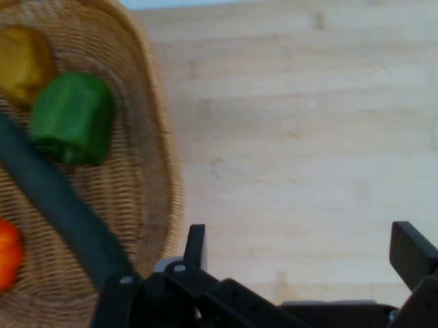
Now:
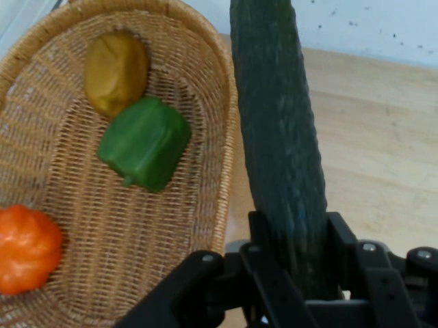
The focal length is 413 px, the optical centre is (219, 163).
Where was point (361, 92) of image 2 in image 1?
[250, 29]
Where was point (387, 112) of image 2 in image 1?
[275, 39]
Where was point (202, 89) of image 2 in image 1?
[113, 62]
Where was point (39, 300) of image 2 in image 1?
[11, 303]
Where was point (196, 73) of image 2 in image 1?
[101, 49]
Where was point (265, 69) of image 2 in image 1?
out of view
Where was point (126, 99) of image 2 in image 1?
[42, 84]
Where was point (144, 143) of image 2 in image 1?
[77, 112]
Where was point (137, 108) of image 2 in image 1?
[59, 84]
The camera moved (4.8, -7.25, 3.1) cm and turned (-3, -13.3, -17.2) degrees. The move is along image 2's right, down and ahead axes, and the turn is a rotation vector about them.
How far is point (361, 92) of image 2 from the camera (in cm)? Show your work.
Same point in image 1: (250, 29)
Lens distortion: small
Without the rotation = (250, 29) rotated by (3, 13.3, 17.2) degrees = (396, 28)
Parallax in y = 28 − 92 = -64 px
Pixels from centre = 28 − 163 = -135 px
Depth = (focal length × move down − pixels from centre × move ahead) ÷ parallax = (413 × (-7.25) − (-135) × 3.1) ÷ (-64) = (-2994.25 − (-418.5)) ÷ (-64) = -2575.75 ÷ (-64) = 40.2 cm
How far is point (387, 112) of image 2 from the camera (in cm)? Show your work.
Same point in image 1: (275, 39)
Lens distortion: small
Without the rotation = (275, 39) rotated by (3, 13.3, 17.2) degrees = (420, 45)
Parallax in y = 45 − 112 = -67 px
Pixels from centre = 45 − 163 = -118 px
Depth = (focal length × move down − pixels from centre × move ahead) ÷ parallax = (413 × (-7.25) − (-118) × 3.1) ÷ (-67) = (-2994.25 − (-365.8)) ÷ (-67) = -2628.45 ÷ (-67) = 39.2 cm
